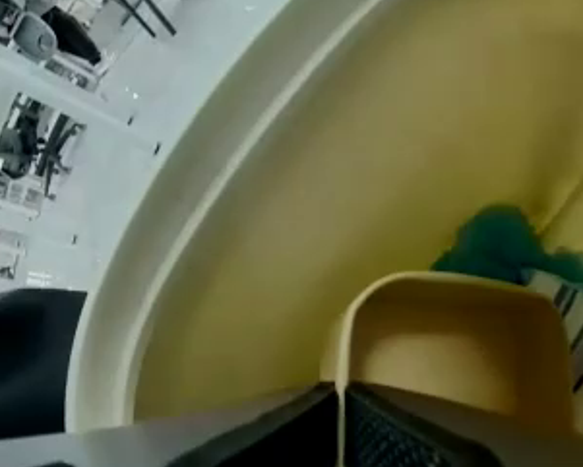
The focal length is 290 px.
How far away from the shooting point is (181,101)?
1056 millimetres

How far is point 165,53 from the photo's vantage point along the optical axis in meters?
1.377

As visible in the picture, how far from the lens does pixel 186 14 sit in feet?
4.673

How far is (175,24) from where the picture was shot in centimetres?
147.4

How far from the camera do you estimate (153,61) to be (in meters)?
1.440

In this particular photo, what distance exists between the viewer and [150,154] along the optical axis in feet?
3.472
